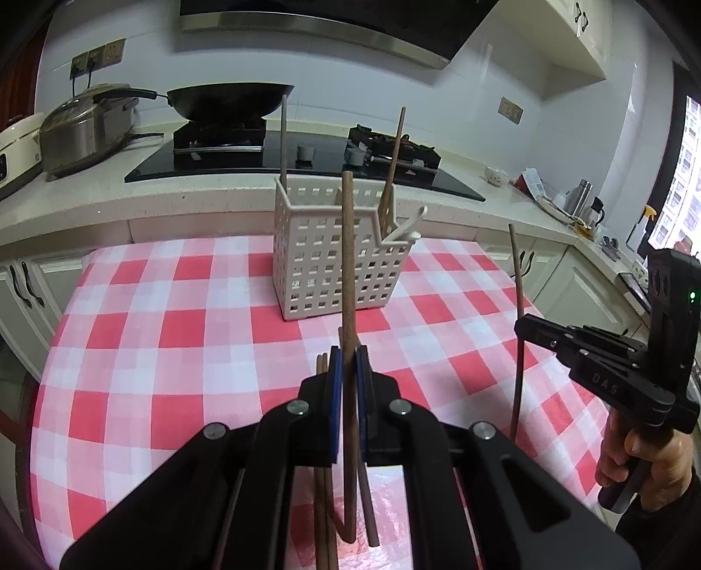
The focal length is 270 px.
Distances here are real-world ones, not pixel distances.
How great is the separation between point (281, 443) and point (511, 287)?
56.0cm

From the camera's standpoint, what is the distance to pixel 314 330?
0.313 m

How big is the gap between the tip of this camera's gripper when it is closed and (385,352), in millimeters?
188

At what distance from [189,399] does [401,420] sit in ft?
0.747

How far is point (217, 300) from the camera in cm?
31.4

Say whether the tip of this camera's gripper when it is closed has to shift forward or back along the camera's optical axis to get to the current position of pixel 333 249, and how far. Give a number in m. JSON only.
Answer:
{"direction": "forward", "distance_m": 0.134}

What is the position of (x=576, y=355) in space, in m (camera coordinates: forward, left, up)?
(0.126, -0.148, -0.043)

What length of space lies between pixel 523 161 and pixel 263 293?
1553mm

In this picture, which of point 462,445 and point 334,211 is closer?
point 462,445

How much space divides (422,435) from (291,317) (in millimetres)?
262

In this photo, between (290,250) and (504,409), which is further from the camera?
(504,409)

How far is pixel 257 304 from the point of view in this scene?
12.76 inches

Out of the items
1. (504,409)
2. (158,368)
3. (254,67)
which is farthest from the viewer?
(254,67)

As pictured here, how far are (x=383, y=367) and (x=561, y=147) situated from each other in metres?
1.442

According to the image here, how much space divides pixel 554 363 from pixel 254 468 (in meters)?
0.477

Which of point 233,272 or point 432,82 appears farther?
point 432,82

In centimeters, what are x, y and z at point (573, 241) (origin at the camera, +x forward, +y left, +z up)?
(75.9, -85.5, 17.9)

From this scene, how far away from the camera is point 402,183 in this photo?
0.519 meters

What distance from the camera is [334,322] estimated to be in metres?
0.328

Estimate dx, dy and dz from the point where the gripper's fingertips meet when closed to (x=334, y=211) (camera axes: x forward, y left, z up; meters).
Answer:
(0.104, 0.013, 0.104)

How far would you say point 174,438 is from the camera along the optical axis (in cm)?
17.7

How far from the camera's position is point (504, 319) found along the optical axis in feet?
1.324

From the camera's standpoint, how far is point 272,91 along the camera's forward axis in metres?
0.434

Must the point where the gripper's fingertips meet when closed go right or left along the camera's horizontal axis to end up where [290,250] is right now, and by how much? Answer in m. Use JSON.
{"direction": "left", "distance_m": 0.054}

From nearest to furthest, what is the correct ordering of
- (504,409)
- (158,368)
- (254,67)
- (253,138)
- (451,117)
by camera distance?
(158,368), (504,409), (253,138), (254,67), (451,117)

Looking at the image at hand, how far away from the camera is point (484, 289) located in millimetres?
461

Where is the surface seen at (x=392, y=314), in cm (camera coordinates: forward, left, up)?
(36.1, -5.9, -3.5)
